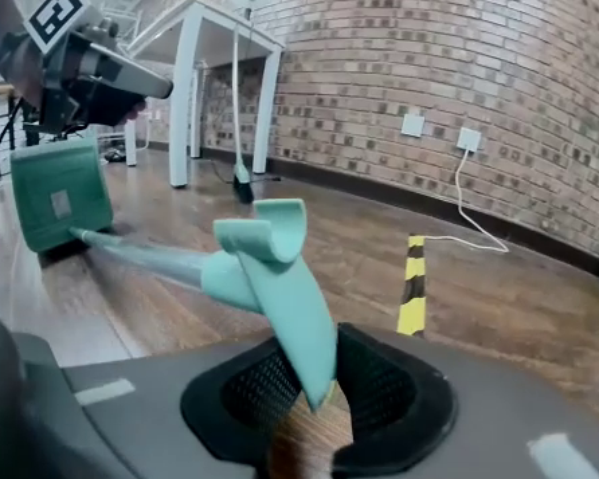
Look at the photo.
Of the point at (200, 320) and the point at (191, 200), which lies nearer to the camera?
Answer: the point at (200, 320)
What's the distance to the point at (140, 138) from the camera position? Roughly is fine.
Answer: approx. 207 centimeters
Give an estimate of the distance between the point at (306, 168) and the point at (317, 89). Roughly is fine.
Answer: approx. 43 centimeters
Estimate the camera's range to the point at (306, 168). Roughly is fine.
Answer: approx. 107 centimeters
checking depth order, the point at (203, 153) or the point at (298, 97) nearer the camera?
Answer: the point at (298, 97)
